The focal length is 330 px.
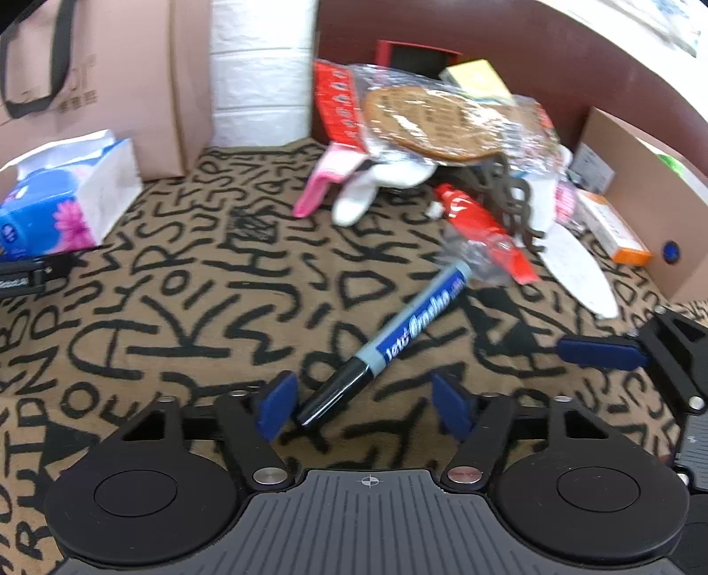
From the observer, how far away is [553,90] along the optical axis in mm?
322

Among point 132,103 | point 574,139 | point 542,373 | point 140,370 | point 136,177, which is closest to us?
point 140,370

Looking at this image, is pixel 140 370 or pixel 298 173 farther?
pixel 298 173

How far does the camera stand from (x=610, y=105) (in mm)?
327

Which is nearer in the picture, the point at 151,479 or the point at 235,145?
the point at 151,479

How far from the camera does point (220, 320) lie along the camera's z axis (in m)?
0.175

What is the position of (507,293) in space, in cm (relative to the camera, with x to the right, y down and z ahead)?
(9.8, -0.5, 21.7)

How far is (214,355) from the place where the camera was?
160 mm

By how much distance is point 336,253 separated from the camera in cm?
22.1

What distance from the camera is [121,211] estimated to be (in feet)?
0.737

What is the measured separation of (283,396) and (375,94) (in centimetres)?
23.8

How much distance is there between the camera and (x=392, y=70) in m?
0.249

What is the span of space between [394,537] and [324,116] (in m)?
0.243

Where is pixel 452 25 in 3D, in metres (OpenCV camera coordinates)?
(0.097, -0.309, 0.267)

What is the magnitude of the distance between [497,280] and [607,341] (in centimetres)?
9.5

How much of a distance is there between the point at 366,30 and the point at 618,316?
0.376 m

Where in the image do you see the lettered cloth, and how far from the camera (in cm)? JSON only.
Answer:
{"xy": [177, 310], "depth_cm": 17.5}

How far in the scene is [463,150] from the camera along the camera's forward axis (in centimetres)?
25.8
